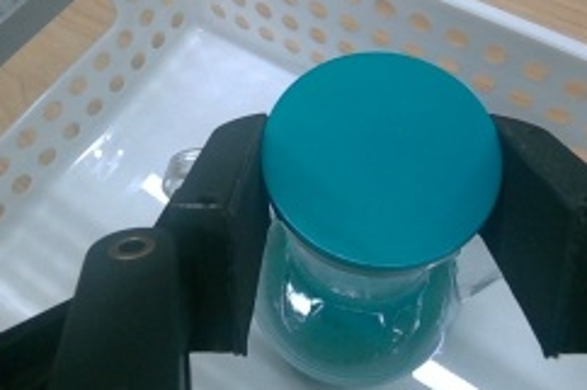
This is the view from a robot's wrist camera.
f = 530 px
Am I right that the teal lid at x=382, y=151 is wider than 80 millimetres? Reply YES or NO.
NO

